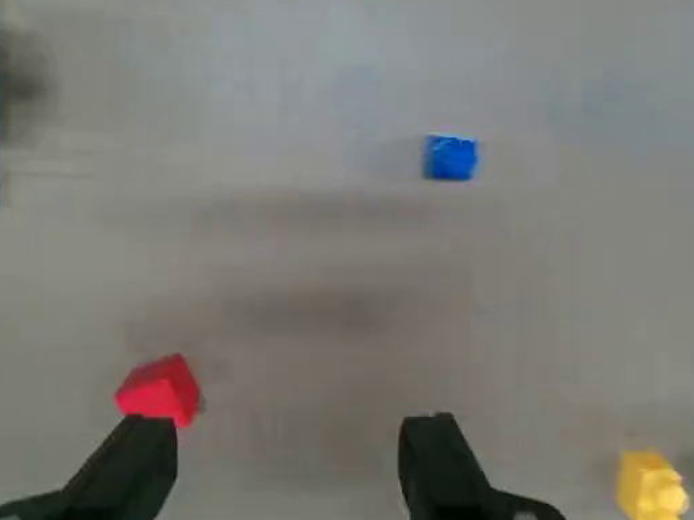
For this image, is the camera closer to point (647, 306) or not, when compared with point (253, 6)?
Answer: No.
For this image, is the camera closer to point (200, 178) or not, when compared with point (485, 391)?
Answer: Yes.
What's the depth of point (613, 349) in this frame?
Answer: Approximately 0.496 m.
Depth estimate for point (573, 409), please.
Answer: Approximately 0.509 m.
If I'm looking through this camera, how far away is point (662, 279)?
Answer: Approximately 0.483 m.
